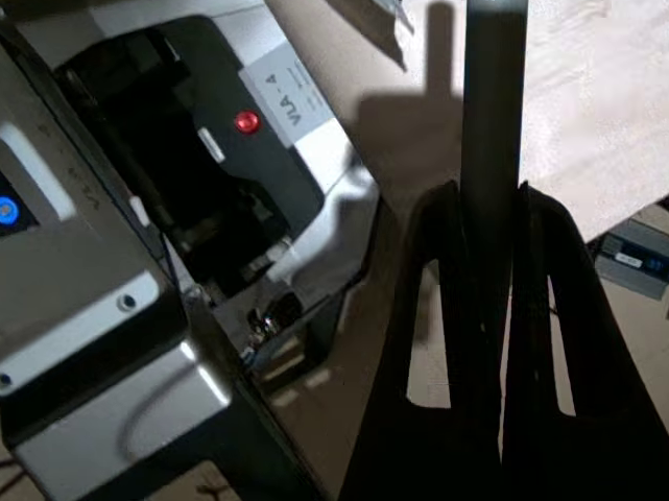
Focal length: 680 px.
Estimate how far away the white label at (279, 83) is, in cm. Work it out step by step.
Actual size: about 9.7 cm
Opposite edges: (263, 57), (309, 131)
Size in the image = sqrt((309 - 263)^2 + (131 - 57)^2) = 87 px
Depth = focal length * actual size / size in the image = 680 * 9.7 / 87 = 75.8 cm
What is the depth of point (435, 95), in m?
0.278
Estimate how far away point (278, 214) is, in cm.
79.4
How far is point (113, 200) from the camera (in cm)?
43.5
